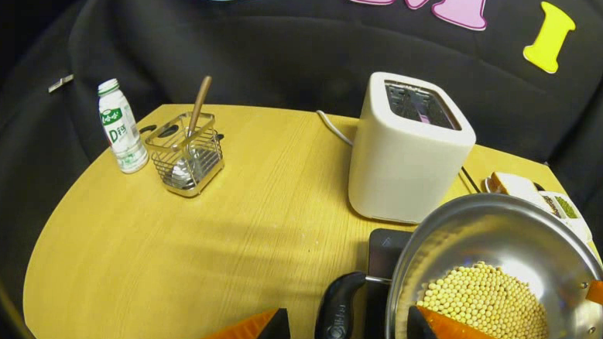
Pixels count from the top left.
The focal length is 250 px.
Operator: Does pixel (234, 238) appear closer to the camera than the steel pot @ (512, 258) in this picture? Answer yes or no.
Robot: No.
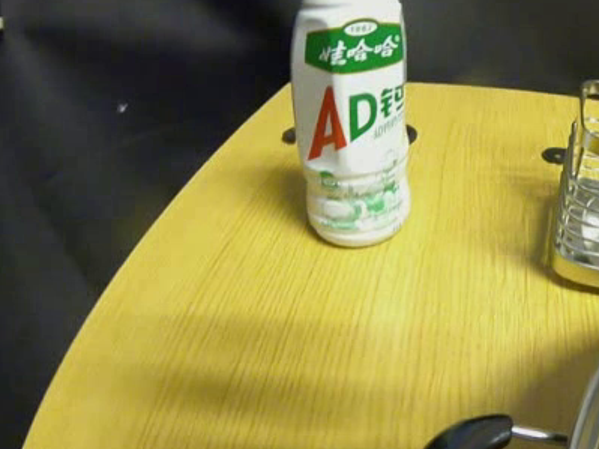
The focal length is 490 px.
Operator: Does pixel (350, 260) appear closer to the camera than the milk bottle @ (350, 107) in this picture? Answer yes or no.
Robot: No.
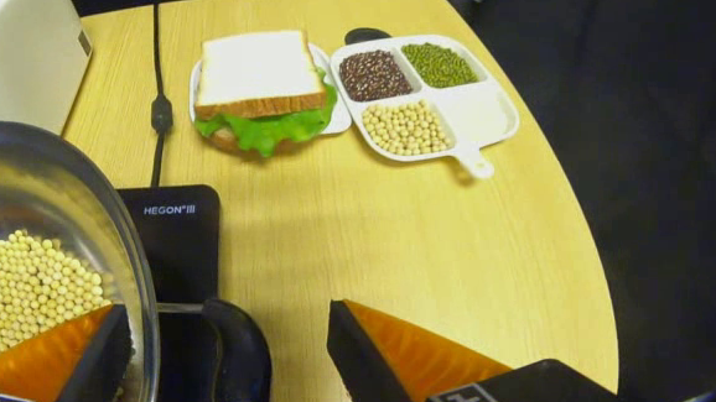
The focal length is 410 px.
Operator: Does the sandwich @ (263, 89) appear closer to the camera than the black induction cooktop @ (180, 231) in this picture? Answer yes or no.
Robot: No.
